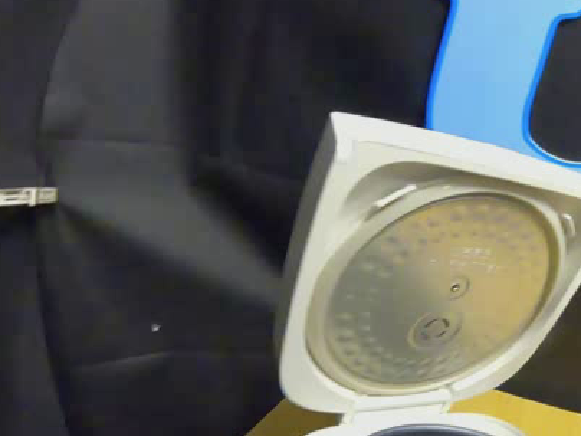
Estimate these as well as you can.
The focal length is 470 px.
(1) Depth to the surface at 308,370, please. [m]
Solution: About 0.300 metres from the camera.
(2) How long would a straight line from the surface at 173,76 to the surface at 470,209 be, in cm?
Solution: My estimate is 50.1 centimetres.
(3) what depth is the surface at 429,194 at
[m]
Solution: I'd say 0.252 metres.
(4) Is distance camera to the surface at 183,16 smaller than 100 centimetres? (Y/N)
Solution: Y
